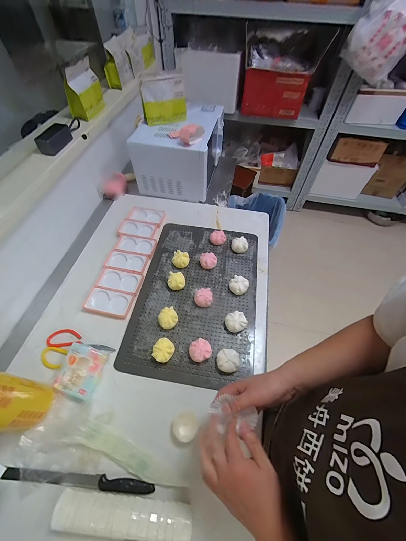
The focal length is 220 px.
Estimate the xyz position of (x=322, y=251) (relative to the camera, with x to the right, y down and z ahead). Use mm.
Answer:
(1190, -187, 2221)

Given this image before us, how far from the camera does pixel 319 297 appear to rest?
2.12 meters

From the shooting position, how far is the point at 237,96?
1.53 metres

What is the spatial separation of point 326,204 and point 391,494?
93.58 inches

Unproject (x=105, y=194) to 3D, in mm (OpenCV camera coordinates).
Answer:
(-467, -367, 1070)

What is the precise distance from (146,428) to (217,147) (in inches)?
47.52

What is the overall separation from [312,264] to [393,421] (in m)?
2.19

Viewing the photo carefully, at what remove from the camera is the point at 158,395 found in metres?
0.62

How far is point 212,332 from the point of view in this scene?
2.307 feet

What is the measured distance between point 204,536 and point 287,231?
2.17 meters

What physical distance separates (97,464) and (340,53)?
73.44 inches

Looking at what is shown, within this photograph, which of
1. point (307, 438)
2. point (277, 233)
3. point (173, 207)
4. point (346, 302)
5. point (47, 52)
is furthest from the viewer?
point (346, 302)

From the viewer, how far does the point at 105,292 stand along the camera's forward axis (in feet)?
2.49

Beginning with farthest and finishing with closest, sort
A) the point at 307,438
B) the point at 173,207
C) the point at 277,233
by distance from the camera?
the point at 277,233, the point at 173,207, the point at 307,438

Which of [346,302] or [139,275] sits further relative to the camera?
[346,302]

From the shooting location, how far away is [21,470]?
1.687 ft

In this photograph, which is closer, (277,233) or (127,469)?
(127,469)

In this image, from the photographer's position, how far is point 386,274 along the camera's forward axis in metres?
2.06

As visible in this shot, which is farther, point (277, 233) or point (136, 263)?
point (277, 233)

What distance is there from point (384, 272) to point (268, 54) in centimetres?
200.3

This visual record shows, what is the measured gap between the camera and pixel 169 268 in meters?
0.84

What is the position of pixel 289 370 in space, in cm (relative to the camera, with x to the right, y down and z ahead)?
(16.0, 18.4, 41.0)

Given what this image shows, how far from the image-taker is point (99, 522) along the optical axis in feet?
1.44
